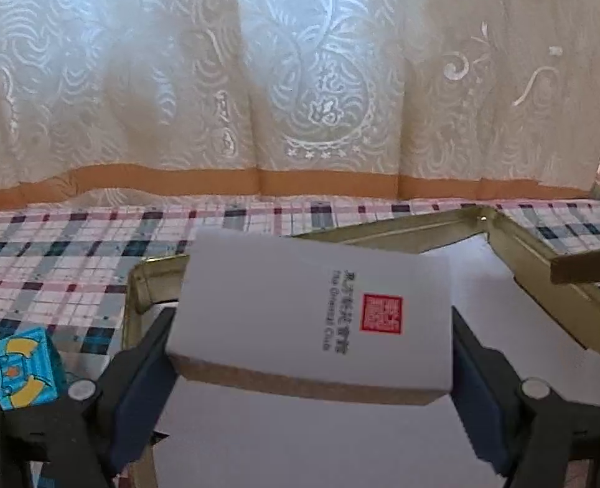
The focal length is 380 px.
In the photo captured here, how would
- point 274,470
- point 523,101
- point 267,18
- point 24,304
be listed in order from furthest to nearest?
point 523,101 → point 267,18 → point 24,304 → point 274,470

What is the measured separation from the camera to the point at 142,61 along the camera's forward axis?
0.306 m

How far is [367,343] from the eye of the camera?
0.307ft

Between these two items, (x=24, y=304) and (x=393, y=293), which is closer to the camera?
(x=393, y=293)

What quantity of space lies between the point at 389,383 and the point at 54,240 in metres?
0.356

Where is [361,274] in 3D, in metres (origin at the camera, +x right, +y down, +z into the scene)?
(0.017, 0.009, 0.104)

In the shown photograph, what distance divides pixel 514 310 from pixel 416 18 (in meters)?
0.272

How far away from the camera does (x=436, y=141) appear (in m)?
0.373

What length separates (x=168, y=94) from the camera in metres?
0.321

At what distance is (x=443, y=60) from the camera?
321 mm

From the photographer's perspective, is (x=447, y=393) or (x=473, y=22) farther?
(x=473, y=22)

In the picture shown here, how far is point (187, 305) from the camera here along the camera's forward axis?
99 millimetres

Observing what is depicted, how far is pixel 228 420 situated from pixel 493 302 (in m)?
0.207

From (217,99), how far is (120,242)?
15.9cm

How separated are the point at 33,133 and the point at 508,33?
19.85 inches

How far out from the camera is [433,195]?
0.411 m

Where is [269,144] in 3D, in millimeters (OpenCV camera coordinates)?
(-30, -99, 369)

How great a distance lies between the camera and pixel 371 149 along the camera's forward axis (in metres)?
0.370

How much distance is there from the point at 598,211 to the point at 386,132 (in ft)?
1.101

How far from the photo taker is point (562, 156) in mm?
385

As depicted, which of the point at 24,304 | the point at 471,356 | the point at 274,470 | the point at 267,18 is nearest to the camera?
the point at 471,356

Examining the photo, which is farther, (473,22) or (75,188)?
(75,188)

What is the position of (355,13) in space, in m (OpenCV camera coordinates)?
(0.047, -0.197, 0.281)
